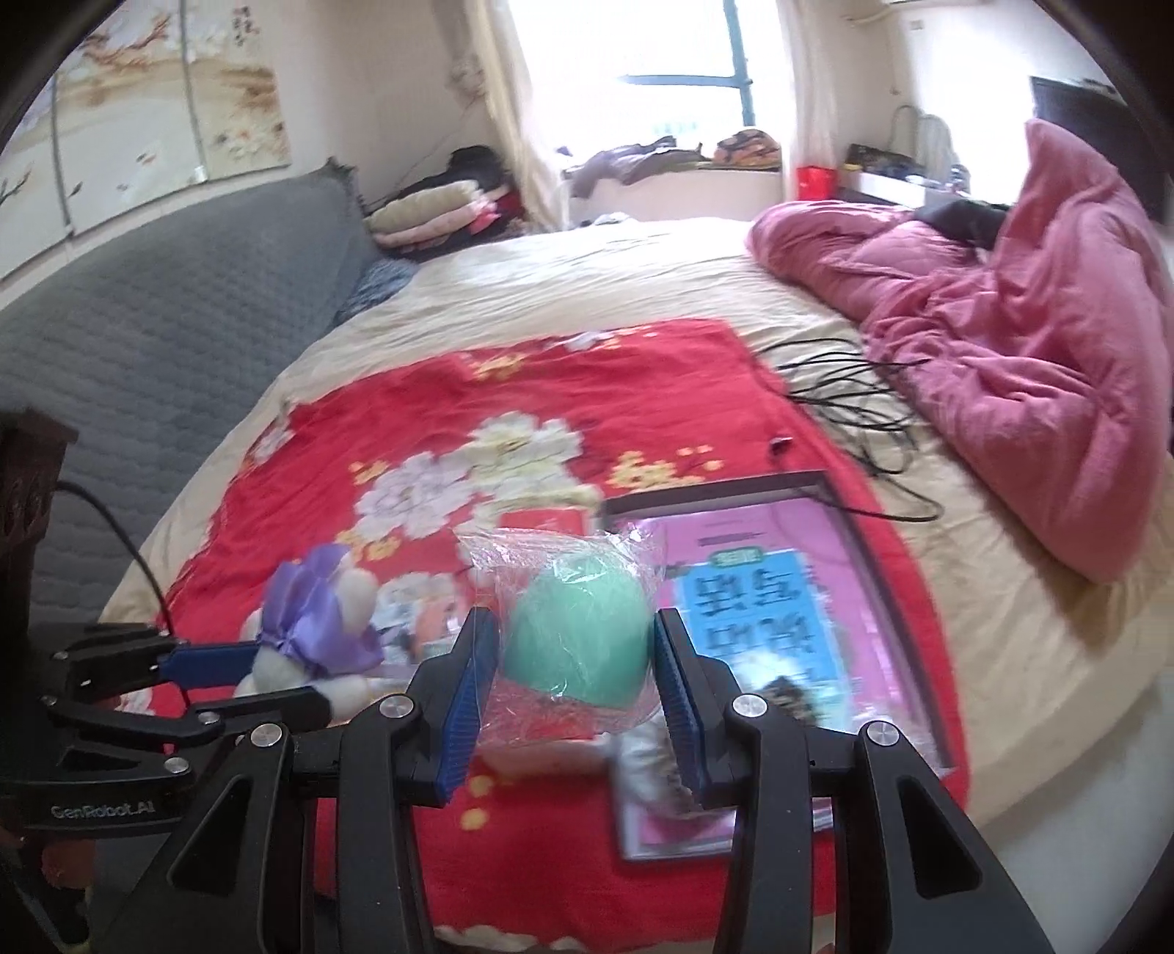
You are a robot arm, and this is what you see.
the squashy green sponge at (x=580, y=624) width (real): 4 centimeters
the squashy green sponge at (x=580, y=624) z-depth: 11 centimeters
